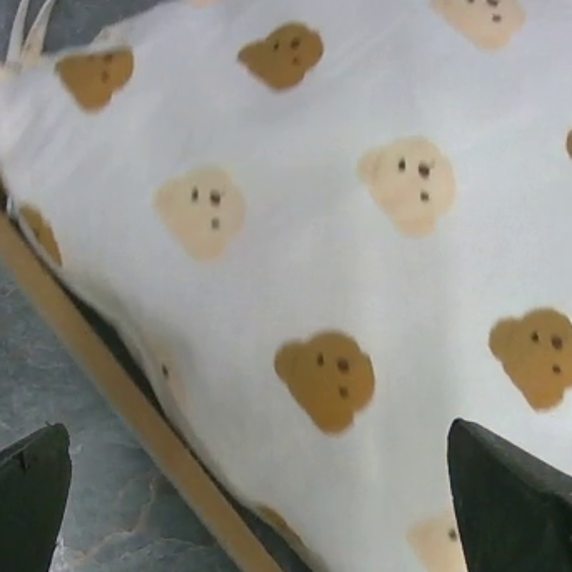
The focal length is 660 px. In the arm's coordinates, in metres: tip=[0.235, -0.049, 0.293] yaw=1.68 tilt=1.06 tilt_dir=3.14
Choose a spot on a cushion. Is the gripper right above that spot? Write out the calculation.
Cushion: pixel (377, 197)
Going straight down, the gripper lands at: (204, 451)
Gap right in the picture ≈ 0.063 m
Gap up in the picture ≈ 0.098 m
Picture right, in the arm's axes = (cos(yaw), sin(yaw)) = (cos(1.68), sin(1.68)) = (-0.109, 0.994)
Picture up, in the arm's axes = (-sin(yaw), cos(yaw)) = (-0.994, -0.109)
Move = gap right * picture right + gap up * picture up = 0.063 * (-0.109, 0.994) + 0.098 * (-0.994, -0.109) = (-0.104, 0.052) m
New position = tip + move = (0.235, -0.049) + (-0.104, 0.052) = (0.131, 0.003) m
Length of the move = sqrt((-0.104)^2 + 0.052^2) = 0.116 m
Lined up (within 0.02 m)? 0.116 >= 0.02, so no
